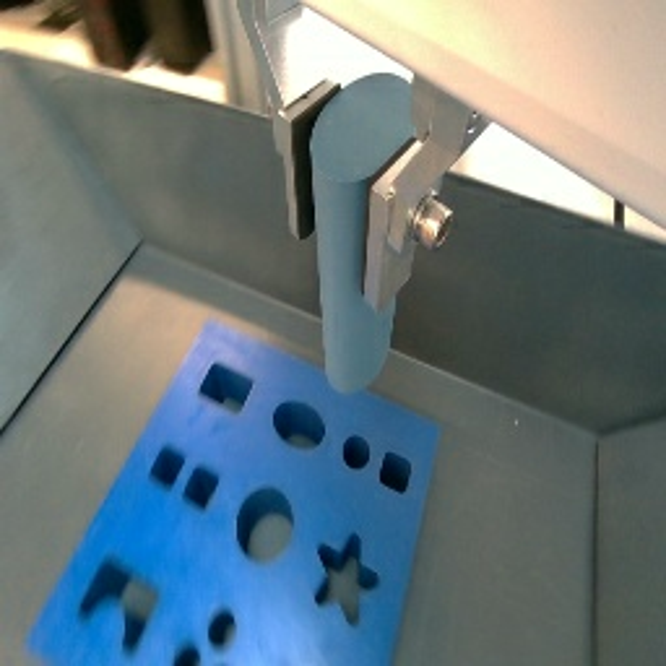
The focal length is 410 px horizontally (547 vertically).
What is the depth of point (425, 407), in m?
0.401
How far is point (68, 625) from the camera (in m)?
0.272
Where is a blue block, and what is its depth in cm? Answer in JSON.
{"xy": [227, 532], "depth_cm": 29.9}
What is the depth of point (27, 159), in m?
0.422
